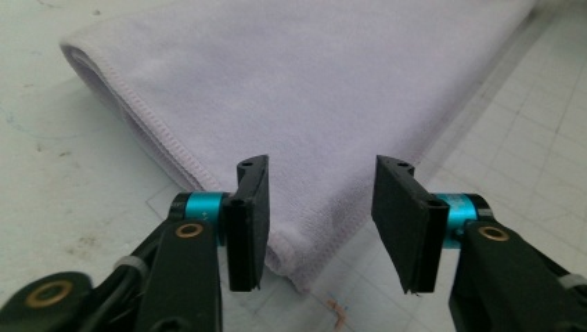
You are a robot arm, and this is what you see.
What is the distance between the camera and the point at (175,245)? Round it. Write numbers in words.
Answer: Six centimetres.
Distance to the point at (490,57) exceeds distance to the point at (413,123) by how much? Round it. Write numbers in words.
Answer: Six centimetres.
Find the distance between the point at (413,123) and the point at (490,57). Round it. Write numbers in words.
Answer: Twelve centimetres.
So how far is the point at (183,145) from the point at (25,118)? Round it. Write numbers in words.
Answer: Ten centimetres.
Where along the depth axis is the point at (183,145), counting from the camera? Round it. Write numbers in words.
Answer: Fourteen centimetres.
